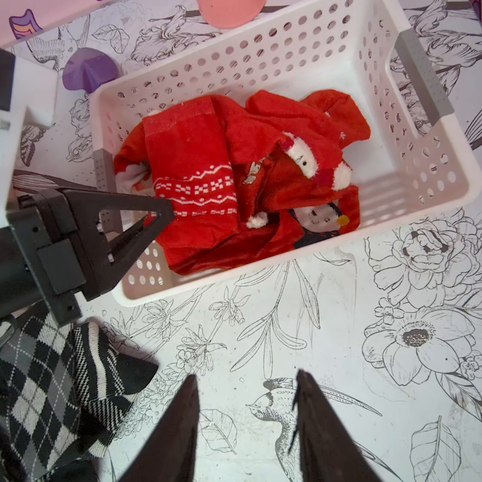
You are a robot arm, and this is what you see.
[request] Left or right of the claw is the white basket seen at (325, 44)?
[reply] right
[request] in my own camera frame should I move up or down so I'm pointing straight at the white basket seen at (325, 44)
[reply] up
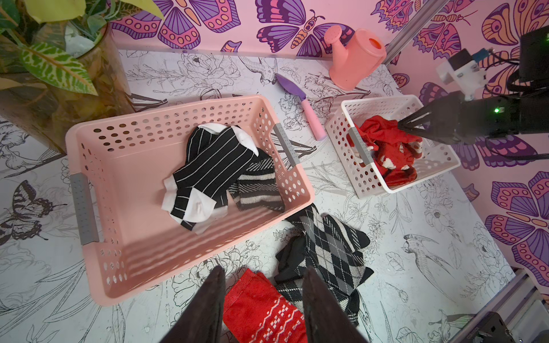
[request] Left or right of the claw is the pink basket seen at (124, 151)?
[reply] left
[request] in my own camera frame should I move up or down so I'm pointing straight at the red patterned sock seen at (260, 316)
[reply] down
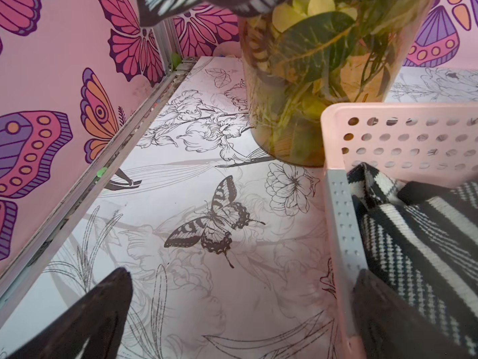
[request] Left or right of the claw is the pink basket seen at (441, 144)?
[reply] right
